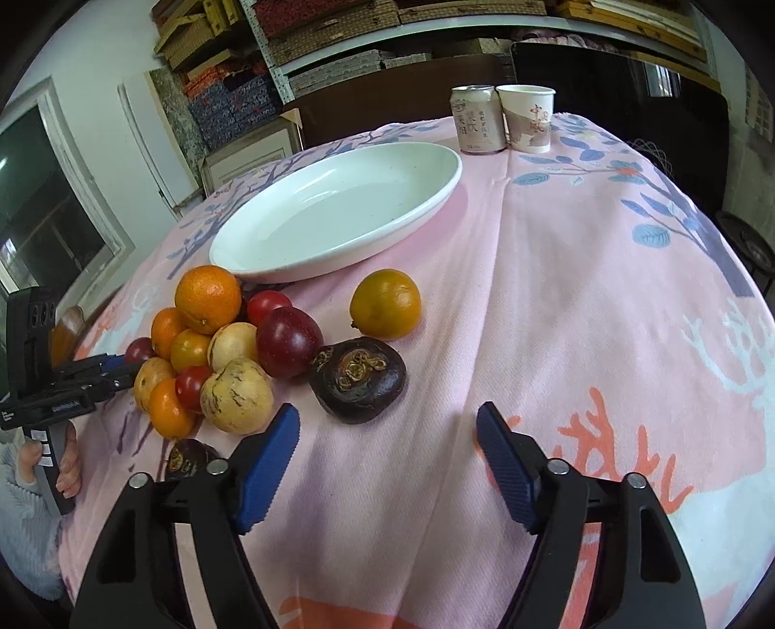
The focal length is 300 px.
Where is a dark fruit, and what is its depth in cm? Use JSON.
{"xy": [356, 376], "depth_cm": 13.1}
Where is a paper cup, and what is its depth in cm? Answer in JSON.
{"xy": [528, 105], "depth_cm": 23.8}
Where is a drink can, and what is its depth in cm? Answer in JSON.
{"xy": [477, 112], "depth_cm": 27.2}
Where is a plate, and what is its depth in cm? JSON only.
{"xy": [340, 210], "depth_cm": 28.0}
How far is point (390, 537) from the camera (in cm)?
9.7
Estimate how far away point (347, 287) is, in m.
0.204
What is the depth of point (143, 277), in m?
0.372
